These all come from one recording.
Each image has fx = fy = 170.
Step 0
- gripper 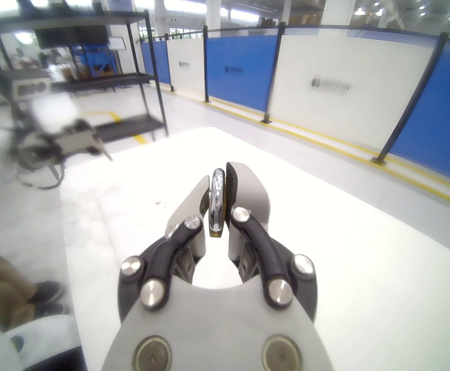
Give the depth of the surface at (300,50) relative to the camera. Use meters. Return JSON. {"value_m": 1.83}
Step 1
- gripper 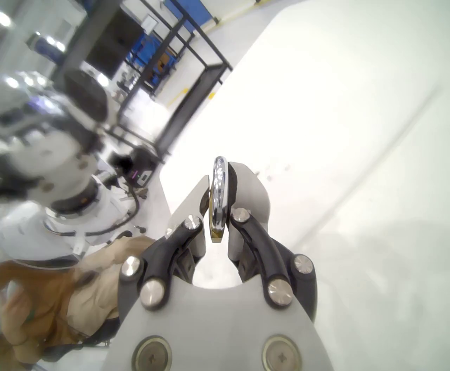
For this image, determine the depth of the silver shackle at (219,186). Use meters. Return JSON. {"value_m": 0.10}
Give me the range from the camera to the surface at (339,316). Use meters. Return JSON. {"value_m": 0.13}
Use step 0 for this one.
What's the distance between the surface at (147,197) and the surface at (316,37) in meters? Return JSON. {"value_m": 2.27}
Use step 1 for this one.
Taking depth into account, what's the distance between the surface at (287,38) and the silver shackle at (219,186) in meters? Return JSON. {"value_m": 0.43}
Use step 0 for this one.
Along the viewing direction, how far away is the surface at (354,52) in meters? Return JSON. {"value_m": 1.48}
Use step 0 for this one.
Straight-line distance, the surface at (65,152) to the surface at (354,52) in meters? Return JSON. {"value_m": 2.24}
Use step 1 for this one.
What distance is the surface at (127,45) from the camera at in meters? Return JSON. {"value_m": 3.32}
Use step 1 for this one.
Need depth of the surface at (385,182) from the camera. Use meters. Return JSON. {"value_m": 0.15}
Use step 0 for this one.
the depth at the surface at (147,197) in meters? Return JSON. {"value_m": 0.41}
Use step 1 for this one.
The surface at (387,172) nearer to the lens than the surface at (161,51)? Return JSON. {"value": true}
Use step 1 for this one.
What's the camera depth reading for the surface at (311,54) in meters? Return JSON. {"value_m": 0.29}
